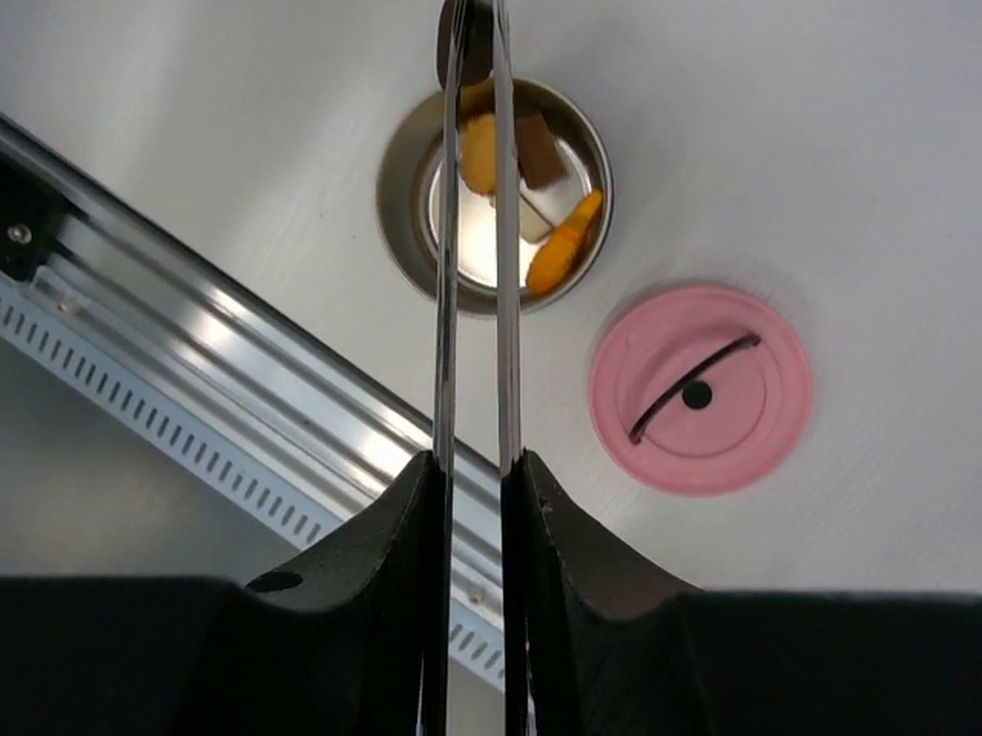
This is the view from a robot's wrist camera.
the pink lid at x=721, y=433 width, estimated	121 mm
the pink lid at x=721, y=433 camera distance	343 mm
